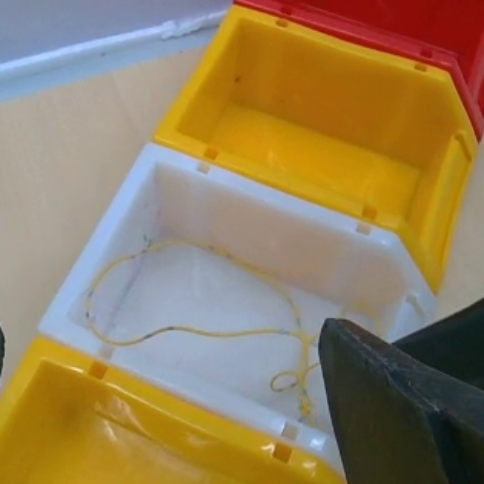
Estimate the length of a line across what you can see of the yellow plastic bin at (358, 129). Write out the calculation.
Actual span ≈ 17.8 cm
Edge pixels: (206, 55), (462, 192)
Span in the image = √((462 − 206)² + (192 − 55)²) = 290 px
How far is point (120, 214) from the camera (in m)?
0.31
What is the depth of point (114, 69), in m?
0.46
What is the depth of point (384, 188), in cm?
40.7
